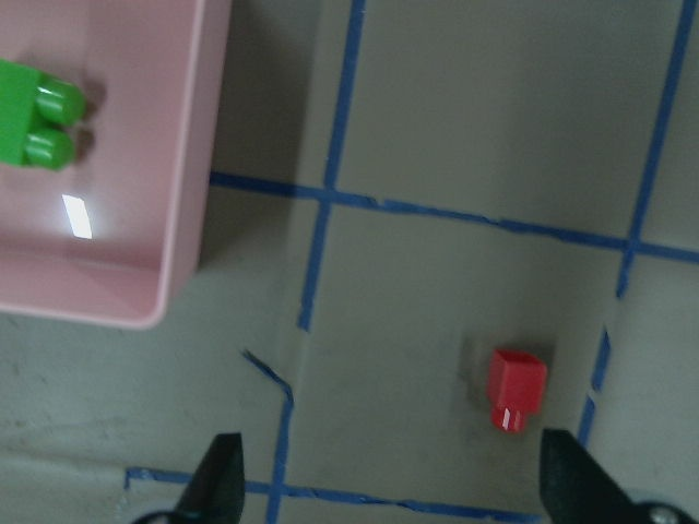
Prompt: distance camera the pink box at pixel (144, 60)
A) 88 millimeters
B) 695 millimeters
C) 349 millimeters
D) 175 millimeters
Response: C)

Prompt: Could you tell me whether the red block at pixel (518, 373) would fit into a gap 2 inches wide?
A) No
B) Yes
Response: B)

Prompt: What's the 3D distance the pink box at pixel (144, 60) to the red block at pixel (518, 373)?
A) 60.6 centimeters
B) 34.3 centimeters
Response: B)

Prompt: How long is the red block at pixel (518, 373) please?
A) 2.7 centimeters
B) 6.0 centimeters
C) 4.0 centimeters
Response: B)

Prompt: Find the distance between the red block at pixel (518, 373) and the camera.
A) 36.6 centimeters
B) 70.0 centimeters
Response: A)

